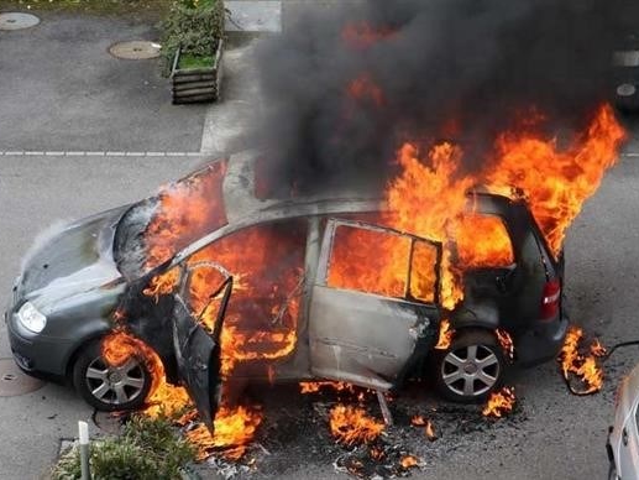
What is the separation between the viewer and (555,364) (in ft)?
30.2

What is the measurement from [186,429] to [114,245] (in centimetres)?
154

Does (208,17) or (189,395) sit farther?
(208,17)

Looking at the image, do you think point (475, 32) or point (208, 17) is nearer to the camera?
point (475, 32)

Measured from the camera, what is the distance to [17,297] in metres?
8.66

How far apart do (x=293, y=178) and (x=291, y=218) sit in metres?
0.33

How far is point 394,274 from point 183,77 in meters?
6.22

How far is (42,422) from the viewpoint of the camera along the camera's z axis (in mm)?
8446

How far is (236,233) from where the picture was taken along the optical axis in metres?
8.15

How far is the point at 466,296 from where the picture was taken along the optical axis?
8395 millimetres

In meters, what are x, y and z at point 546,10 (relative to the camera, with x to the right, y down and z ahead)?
(1.74, -1.75, 8.78)

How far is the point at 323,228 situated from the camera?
26.9 feet

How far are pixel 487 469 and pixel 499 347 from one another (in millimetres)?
949

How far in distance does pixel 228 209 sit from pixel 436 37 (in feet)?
6.66

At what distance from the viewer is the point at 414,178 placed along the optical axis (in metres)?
8.37

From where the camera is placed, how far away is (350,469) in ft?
26.3

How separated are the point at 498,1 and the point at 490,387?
2926 mm

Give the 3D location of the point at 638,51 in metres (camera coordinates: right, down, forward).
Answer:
(3.43, -2.03, 12.39)

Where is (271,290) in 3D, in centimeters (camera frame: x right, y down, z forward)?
(-34, 35, 805)

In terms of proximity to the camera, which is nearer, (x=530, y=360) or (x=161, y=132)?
(x=530, y=360)

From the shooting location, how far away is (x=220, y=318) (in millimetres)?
7564
